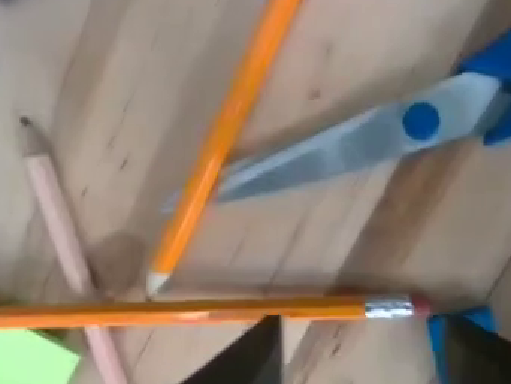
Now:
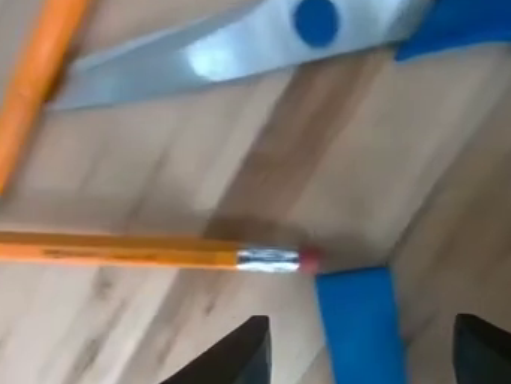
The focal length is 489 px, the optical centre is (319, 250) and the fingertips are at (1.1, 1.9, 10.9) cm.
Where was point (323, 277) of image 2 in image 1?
[434, 318]
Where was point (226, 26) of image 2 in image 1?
[348, 131]
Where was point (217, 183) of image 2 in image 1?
[341, 249]
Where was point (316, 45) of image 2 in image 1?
[419, 138]
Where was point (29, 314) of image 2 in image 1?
[187, 364]
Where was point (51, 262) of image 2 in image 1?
[205, 322]
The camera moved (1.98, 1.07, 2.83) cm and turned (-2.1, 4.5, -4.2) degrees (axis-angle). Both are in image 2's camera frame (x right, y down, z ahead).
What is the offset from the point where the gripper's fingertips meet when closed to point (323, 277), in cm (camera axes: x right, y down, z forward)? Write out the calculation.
In image 1: (434, 318)
Lens distortion: small
With the camera's turn undone = (434, 318) rotated by (2.1, -4.5, 4.2) degrees = (389, 306)
Shift in x = 389 - 323 = 66 px
Pixels from centre = 389 - 319 = 70 px
Depth = (focal length * move right - pixels from centre * move ahead) / shift = (489 * 1.98 - 70 * 2.83) / 66 = (968.22 - 198.1) / 66 = 770.12 / 66 = 11.7 cm
Right of the camera = (x - centre x) * depth / focal length = (323 - 319) * 11.7 / 489 = 0.1 cm
Down from the camera = (y - centre y) * depth / focal length = (277 - 250) * 11.7 / 489 = 0.6 cm
Offset = (right, down, depth) - fingertips = (0.1, 0.6, 11.7) - (1.1, 1.9, 10.9) = (-1.0, -1.3, 0.8) cm
Between the fingers? maybe
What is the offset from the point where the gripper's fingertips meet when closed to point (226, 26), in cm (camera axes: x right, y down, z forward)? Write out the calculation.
In image 1: (348, 131)
Lens distortion: small
With the camera's turn undone = (348, 131) rotated by (2.1, -4.5, 4.2) degrees = (319, 113)
Shift in x = 319 - 226 = 93 px
Pixels from centre = 319 - 319 = 0 px
Depth = (focal length * move right - pixels from centre * move ahead) / shift = (489 * 1.98 - 0 * 2.83) / 93 = (968.22 - 0) / 93 = 968.22 / 93 = 10.4 cm
Right of the camera = (x - centre x) * depth / focal length = (226 - 319) * 10.4 / 489 = -2.0 cm
Down from the camera = (y - centre y) * depth / focal length = (26 - 250) * 10.4 / 489 = -4.8 cm
Offset = (right, down, depth) - fingertips = (-2.0, -4.8, 10.4) - (1.1, 1.9, 10.9) = (-3.1, -6.7, -0.5) cm
Between the fingers? no
